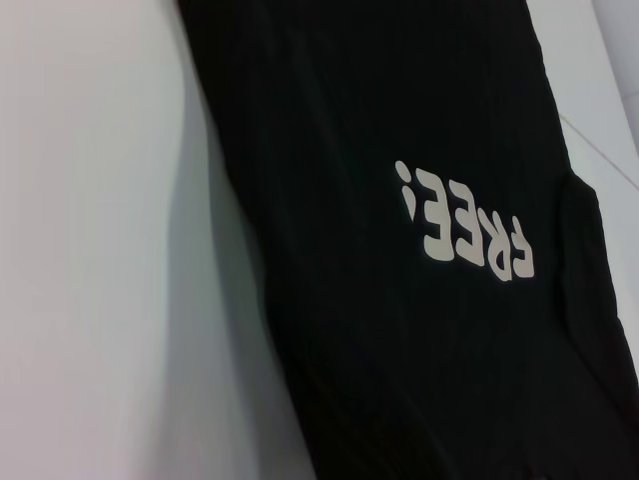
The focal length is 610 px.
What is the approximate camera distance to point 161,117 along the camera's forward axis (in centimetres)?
21.8

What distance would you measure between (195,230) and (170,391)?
5.7cm

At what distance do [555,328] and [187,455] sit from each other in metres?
0.333

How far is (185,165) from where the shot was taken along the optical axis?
21.9cm

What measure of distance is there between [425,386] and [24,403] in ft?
0.594

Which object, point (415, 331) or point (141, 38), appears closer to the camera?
point (141, 38)

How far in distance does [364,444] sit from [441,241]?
0.153 meters

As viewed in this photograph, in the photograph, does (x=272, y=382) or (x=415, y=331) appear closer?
(x=272, y=382)

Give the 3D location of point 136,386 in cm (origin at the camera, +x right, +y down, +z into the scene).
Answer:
(-5.1, 4.2, 17.9)

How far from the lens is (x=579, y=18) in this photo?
2.901 feet

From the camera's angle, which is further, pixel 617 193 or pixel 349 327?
pixel 617 193

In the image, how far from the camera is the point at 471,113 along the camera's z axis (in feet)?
1.446

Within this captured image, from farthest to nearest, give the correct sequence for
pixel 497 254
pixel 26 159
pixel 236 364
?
pixel 497 254 > pixel 236 364 > pixel 26 159

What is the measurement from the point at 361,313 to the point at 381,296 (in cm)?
2.2

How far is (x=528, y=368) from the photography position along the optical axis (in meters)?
0.383

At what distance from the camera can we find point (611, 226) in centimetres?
67.2

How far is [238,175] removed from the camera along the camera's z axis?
23.5 centimetres

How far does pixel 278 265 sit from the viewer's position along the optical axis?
0.228m

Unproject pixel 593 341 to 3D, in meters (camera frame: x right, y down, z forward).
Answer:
(0.220, 0.077, 0.482)

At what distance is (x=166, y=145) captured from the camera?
0.216 metres

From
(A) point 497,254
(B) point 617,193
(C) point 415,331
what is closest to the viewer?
(C) point 415,331

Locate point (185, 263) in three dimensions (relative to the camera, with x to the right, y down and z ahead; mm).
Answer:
(-43, 7, 206)

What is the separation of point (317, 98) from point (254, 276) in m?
0.099
